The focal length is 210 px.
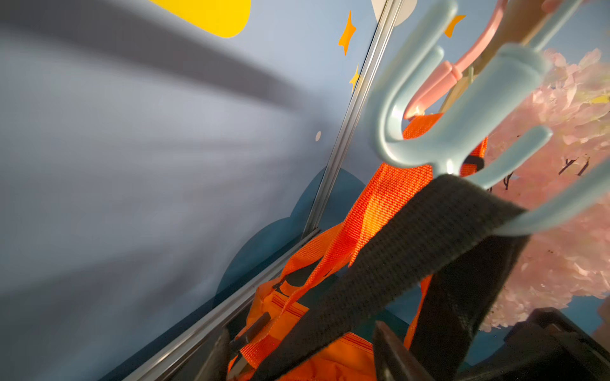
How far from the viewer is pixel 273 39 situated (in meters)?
0.27

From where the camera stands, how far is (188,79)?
7.95 inches

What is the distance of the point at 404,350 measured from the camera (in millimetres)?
74

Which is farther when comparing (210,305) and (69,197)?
(210,305)

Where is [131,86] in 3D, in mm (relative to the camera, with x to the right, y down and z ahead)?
(-133, -86, 167)

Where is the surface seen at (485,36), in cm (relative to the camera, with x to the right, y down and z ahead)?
(10.6, -9.1, 12.3)

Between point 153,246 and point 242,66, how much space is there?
0.731 feet

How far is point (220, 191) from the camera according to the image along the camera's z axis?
12.28 inches

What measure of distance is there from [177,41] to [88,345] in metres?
0.31

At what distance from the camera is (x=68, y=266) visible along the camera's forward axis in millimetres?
184

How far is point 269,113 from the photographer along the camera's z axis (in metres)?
0.33

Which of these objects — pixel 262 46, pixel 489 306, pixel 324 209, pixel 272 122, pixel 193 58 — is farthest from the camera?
pixel 324 209

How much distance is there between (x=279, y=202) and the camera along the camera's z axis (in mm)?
504

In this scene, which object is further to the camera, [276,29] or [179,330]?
[179,330]

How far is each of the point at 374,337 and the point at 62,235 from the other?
0.783 feet

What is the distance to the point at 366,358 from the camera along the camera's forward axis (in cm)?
32.3

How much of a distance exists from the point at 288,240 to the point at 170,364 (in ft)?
1.38
